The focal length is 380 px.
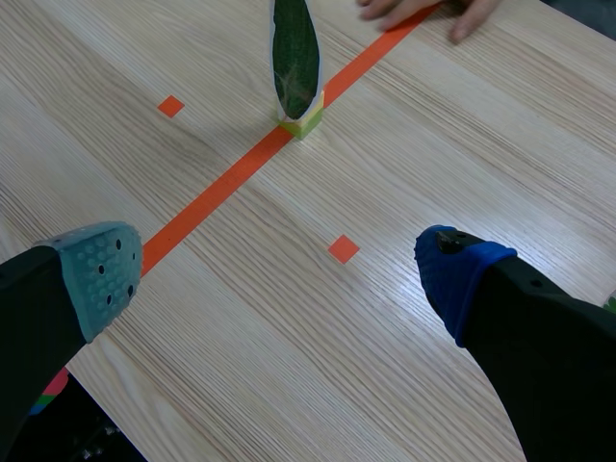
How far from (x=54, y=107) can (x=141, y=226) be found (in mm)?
159

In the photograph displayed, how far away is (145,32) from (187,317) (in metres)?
0.305

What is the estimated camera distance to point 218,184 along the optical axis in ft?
1.094

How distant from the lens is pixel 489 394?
280mm

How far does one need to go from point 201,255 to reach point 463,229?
0.738 feet

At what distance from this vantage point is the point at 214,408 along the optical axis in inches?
10.59

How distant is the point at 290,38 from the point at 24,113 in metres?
0.272

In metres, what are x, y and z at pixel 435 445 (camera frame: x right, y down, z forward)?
(0.087, 0.155, 0.267)

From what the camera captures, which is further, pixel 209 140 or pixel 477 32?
pixel 477 32

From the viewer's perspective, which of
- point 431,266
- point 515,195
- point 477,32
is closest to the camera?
point 431,266

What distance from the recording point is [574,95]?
1.276 ft

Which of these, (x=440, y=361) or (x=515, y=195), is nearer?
(x=440, y=361)

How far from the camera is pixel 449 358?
11.38 inches

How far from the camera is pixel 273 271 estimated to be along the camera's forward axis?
1.009ft

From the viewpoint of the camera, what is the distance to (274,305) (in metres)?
0.298

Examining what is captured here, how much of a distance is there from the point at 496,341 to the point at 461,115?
33.4cm

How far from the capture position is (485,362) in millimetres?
93

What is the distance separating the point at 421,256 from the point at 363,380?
194 millimetres

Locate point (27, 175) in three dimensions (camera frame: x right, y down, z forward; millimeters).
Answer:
(-253, -47, 328)

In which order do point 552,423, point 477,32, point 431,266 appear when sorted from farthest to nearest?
1. point 477,32
2. point 431,266
3. point 552,423

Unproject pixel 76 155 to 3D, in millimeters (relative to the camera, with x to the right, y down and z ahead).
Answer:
(-215, -67, 337)

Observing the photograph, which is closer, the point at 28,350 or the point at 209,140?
the point at 28,350

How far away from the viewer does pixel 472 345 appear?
98mm
